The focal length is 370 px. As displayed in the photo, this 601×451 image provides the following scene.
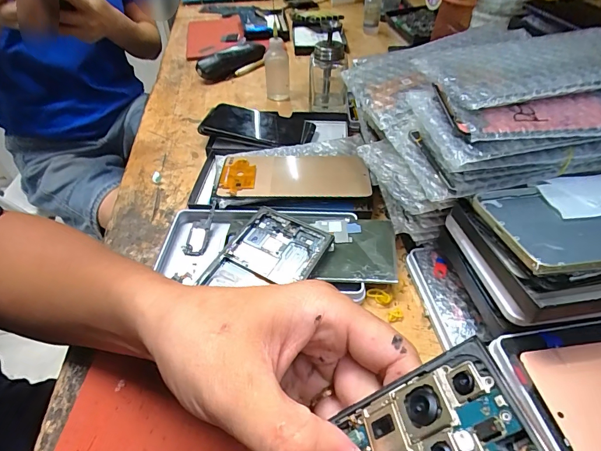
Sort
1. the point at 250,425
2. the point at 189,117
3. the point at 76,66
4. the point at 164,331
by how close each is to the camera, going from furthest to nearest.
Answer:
the point at 76,66, the point at 189,117, the point at 164,331, the point at 250,425

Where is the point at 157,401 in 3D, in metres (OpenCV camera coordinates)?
(-0.097, 0.119, 0.250)

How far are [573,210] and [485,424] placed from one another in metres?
0.186

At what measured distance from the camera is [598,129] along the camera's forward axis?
0.769ft

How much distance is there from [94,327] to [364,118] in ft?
1.072

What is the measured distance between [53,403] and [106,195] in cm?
49.9

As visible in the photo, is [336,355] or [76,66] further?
[76,66]

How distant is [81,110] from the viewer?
694 millimetres

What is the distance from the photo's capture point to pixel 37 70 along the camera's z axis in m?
0.638

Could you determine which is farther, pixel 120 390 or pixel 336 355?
pixel 120 390

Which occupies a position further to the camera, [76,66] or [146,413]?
[76,66]

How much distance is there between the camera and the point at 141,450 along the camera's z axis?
0.746 ft

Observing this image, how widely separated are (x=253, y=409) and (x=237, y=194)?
261 mm

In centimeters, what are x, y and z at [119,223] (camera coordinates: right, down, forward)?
(-18.6, -0.2, 38.0)

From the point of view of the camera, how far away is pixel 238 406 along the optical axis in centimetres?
14.1

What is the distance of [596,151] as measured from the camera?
0.835 feet

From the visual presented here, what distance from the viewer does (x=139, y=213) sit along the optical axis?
1.286 feet

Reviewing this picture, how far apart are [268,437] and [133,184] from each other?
0.364 m

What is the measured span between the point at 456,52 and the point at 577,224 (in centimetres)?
15.1

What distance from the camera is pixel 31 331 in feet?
0.895

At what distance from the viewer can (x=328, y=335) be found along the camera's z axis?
0.164 m

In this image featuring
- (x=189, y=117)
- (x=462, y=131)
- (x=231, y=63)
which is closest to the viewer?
(x=462, y=131)

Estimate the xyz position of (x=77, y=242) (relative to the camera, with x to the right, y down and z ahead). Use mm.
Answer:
(-163, 12, 269)
